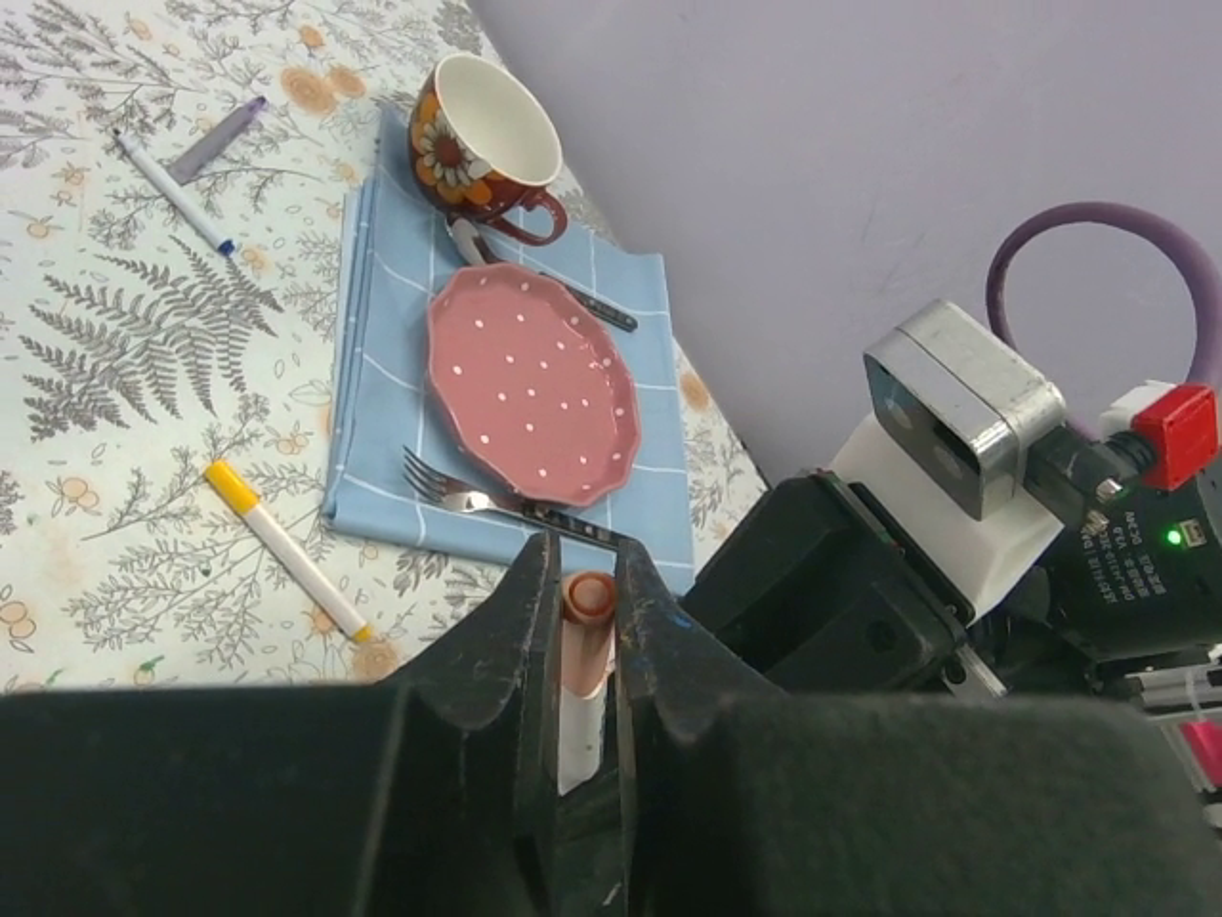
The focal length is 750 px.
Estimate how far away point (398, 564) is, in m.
0.447
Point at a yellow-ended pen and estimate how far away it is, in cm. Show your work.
Location: (235, 491)
Endpoints: (211, 464), (367, 639)
Apparent span = sqrt((367 - 211)^2 + (639 - 464)^2) = 234 px
Real span ≈ 12.3 cm
Depth = focal length * real span / apparent span = 750 * 12.3 / 234 = 39.4 cm
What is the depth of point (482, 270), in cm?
55.2
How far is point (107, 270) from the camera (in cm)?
39.3
